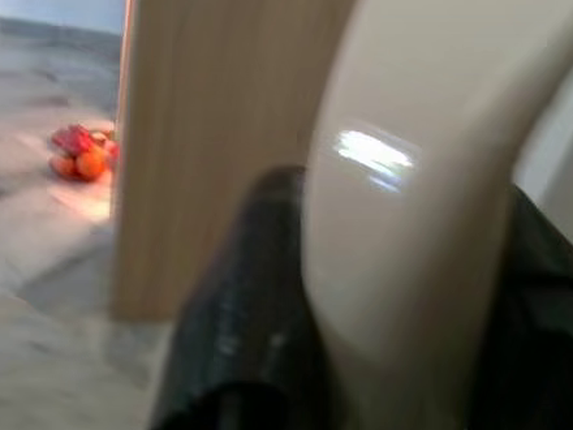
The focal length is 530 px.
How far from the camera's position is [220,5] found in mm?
816

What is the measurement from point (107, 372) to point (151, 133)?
0.46m

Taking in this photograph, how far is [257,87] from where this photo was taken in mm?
899

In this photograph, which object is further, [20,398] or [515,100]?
[20,398]

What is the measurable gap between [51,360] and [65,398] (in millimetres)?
94

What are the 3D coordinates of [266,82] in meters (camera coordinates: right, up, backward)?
(-0.034, 0.227, -0.897)

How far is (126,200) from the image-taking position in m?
0.97

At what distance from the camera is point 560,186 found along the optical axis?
613 mm

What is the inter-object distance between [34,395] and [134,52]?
61.1 cm

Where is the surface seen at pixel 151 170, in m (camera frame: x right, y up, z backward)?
(-0.239, 0.081, -0.942)

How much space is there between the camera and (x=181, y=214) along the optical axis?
3.323 feet

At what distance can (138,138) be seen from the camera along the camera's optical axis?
2.967 ft

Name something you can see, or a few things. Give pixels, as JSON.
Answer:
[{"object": "dustpan handle", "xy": [440, 142]}]

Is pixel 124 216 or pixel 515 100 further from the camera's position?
pixel 124 216

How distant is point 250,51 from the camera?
86.1 cm

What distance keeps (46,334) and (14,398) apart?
6.14 inches

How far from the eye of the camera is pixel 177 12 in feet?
2.65
